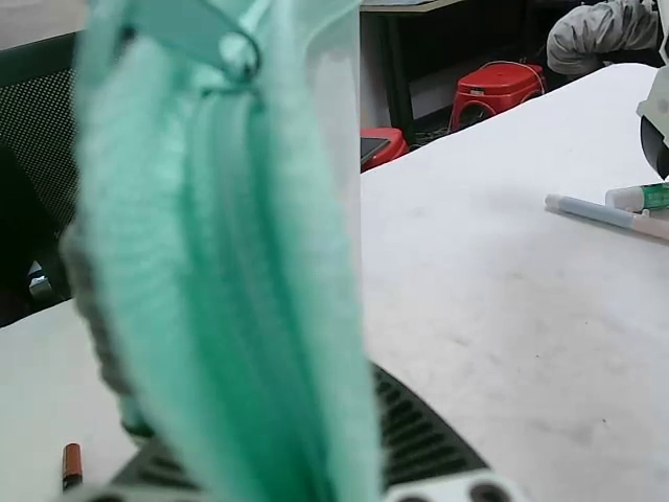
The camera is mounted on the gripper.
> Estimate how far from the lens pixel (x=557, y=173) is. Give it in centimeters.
45.1 centimeters
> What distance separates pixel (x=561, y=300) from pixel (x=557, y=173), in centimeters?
18.7 centimeters
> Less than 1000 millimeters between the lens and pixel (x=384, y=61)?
no
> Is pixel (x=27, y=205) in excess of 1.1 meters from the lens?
no
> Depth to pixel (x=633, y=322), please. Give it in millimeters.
283 millimeters
